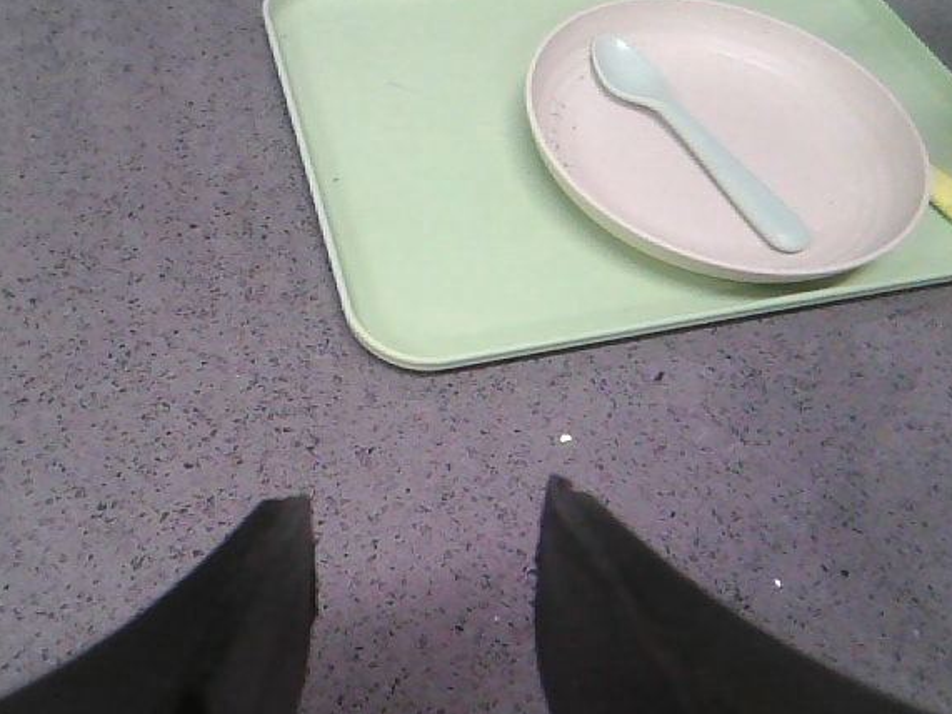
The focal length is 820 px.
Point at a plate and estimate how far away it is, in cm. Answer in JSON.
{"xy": [799, 110], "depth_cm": 44.0}
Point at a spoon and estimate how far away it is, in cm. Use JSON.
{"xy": [626, 72], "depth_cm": 43.2}
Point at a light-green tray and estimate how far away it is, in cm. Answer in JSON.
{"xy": [465, 261], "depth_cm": 36.6}
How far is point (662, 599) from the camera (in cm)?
8.4
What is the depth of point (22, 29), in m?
0.424
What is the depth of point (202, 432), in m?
0.307
